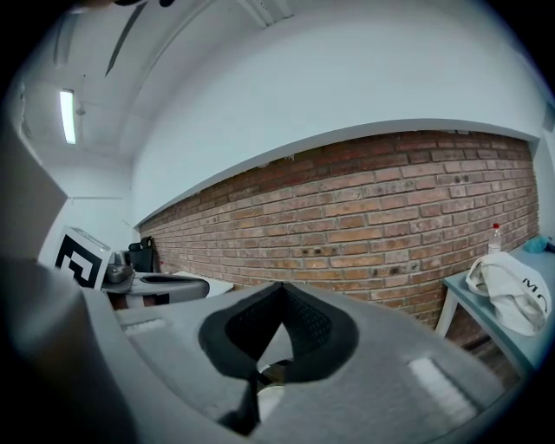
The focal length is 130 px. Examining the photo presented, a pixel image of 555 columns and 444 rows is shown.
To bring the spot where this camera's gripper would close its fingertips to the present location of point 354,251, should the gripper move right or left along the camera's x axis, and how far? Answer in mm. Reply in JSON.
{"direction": "right", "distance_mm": 328}

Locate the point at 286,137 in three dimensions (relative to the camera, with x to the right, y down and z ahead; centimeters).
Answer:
(2.6, -32.2, 46.5)

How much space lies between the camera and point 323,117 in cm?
39.9

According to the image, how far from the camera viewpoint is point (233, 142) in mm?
575

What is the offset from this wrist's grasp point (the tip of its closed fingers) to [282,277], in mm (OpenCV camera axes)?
(19, 254, 558)

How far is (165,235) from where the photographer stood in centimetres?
128.7

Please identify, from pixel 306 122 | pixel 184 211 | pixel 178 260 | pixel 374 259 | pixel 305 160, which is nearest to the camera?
pixel 306 122

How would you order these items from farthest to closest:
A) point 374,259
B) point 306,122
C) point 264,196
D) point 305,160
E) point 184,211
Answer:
point 184,211, point 264,196, point 305,160, point 374,259, point 306,122

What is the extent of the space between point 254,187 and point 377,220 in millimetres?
619

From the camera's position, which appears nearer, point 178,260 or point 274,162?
point 274,162

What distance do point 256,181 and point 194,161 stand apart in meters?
0.454

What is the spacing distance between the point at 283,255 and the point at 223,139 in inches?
27.25

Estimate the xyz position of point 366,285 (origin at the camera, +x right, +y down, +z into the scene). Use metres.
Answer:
(0.390, 0.300, 0.494)

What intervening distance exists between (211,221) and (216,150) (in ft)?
1.589

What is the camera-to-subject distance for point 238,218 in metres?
0.765

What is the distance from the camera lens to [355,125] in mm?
360

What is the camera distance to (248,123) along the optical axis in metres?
0.533

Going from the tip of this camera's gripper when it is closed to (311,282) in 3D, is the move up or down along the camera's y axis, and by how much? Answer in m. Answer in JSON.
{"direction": "down", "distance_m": 0.256}

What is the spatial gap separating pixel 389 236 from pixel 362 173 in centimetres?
28.7

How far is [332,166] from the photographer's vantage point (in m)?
0.532

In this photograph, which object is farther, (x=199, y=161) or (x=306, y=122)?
(x=199, y=161)

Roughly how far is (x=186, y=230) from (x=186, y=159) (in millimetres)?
621

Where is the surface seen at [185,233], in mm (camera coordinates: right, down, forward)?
(-871, 131, 1050)

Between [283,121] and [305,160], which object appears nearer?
[283,121]

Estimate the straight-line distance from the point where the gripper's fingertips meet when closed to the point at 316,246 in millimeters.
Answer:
514

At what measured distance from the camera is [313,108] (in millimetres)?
410

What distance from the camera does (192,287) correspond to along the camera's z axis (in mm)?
138
